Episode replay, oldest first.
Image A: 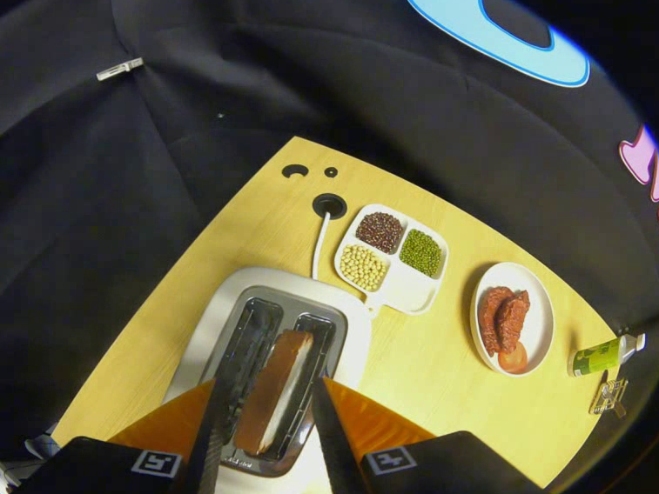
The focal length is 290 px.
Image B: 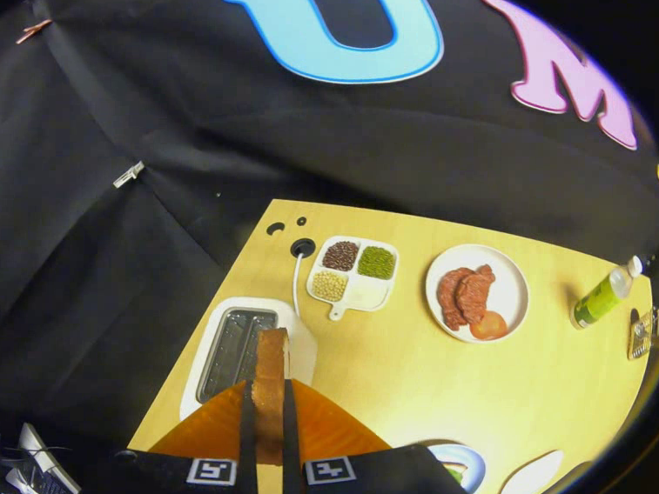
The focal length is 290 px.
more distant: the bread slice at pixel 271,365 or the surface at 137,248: the surface at 137,248
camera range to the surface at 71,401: 48.5 centimetres
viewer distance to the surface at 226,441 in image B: 7.3 centimetres
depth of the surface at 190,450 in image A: 6.2 centimetres
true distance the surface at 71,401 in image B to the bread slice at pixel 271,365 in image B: 97.6 centimetres
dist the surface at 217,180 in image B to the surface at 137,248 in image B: 34.5 centimetres
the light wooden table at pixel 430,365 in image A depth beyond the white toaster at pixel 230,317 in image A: 15.6 centimetres
